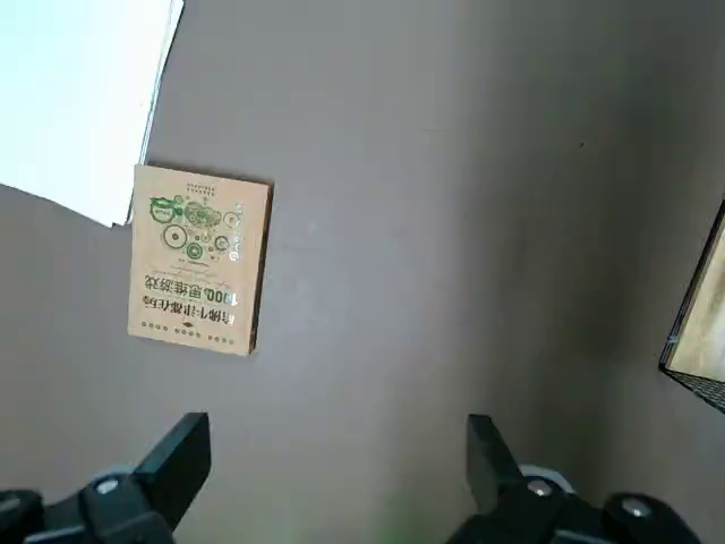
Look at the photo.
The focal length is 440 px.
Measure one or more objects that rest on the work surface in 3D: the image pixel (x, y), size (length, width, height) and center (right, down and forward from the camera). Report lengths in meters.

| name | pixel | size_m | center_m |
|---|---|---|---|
| tan book | [198, 244] | [0.228, 0.176, 0.021] | [-0.217, -0.012, 0.578] |

